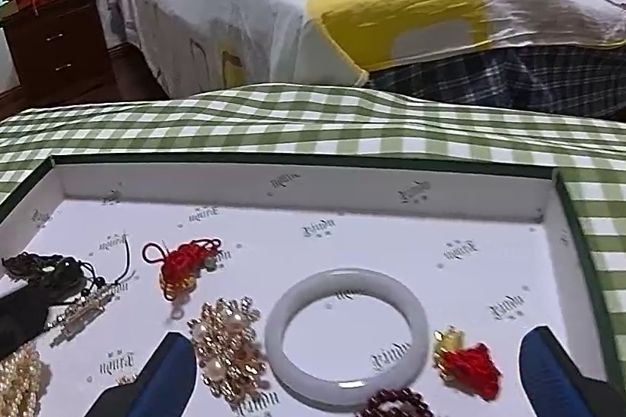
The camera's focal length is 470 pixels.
1. Is a rightward sweep from the image centre the one that risks meeting the tray at <485, 241>?
yes
2. To blur out the gold-and-red charm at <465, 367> for privacy, which half of the image should I blur, right or left?
right
3. Which direction, left or right, would a camera pan that heads away from the gold-and-red charm?
left
